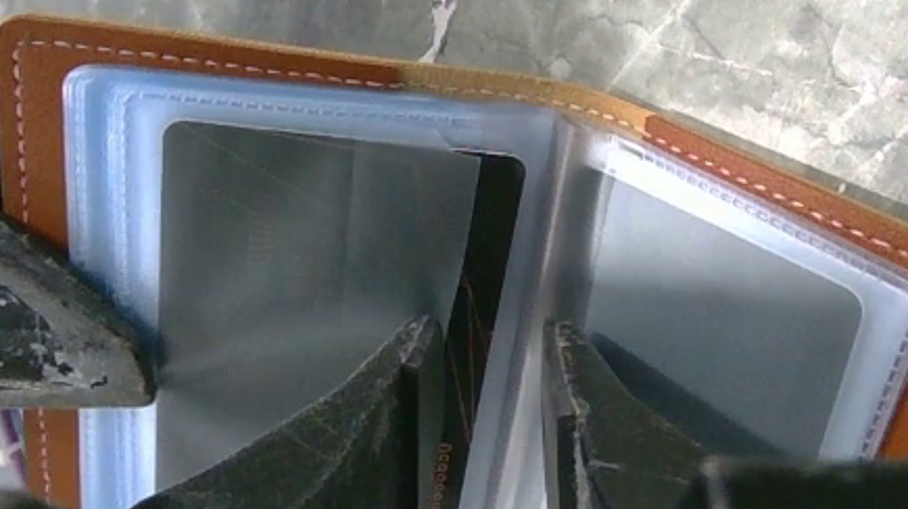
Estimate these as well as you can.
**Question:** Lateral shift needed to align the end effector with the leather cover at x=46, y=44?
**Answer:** Left by 5.7 cm

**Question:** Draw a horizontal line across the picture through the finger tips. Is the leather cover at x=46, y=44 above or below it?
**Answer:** Above

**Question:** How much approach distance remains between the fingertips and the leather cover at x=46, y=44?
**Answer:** Around 1.2 cm

